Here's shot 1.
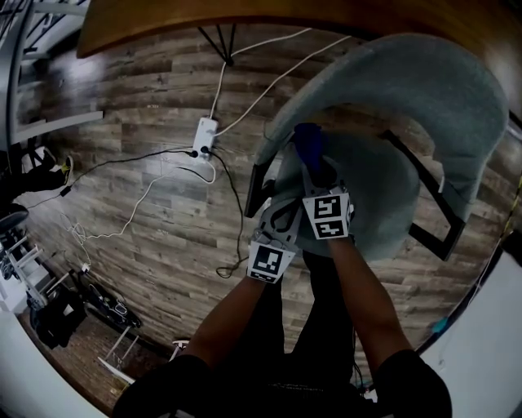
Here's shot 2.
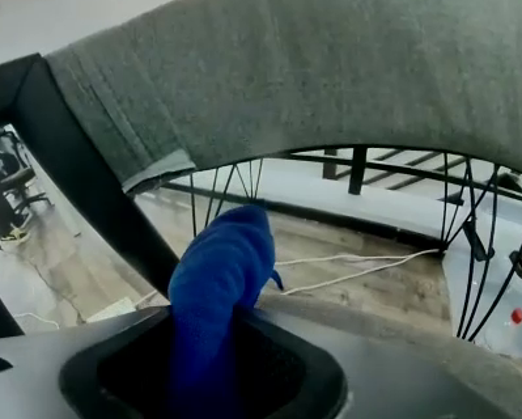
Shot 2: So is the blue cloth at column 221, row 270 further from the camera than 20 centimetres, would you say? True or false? false
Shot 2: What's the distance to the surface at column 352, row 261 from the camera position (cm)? 74.0
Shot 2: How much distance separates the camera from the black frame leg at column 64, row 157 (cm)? 7.8
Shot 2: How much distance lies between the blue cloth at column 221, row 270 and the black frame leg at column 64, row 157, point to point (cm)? 11.5
